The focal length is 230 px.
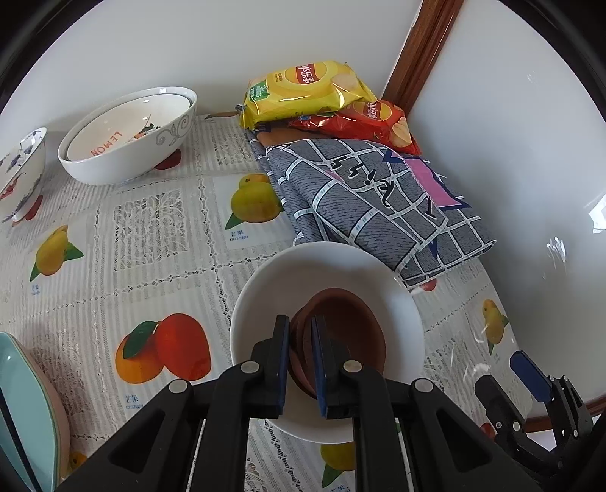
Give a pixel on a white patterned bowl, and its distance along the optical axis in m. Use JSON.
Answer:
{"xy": [265, 288], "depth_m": 0.134}

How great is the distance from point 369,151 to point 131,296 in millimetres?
292

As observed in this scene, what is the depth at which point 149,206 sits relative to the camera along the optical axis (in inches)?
7.89

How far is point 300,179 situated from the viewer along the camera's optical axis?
195 millimetres

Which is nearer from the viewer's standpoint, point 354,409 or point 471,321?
point 354,409

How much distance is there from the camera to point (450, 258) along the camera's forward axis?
0.234 metres

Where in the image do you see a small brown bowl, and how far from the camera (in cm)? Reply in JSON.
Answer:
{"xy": [341, 329], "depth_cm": 13.5}

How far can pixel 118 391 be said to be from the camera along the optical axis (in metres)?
0.118

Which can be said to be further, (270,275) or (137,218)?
(137,218)

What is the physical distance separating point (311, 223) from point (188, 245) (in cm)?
11.2

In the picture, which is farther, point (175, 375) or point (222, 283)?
point (222, 283)

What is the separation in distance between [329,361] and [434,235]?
0.694ft

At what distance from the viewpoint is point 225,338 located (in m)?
0.164

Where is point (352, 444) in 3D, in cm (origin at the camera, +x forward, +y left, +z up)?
(13.9, -4.2, -14.3)

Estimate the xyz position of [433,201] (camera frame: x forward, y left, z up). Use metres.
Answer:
(0.255, -0.171, 0.080)

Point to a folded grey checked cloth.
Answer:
(379, 204)

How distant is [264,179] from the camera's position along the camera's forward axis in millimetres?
244

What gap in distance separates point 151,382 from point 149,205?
0.561 feet

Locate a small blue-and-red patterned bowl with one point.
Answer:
(19, 170)

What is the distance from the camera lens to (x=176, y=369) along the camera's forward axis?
0.467ft

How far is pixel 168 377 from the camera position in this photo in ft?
0.451
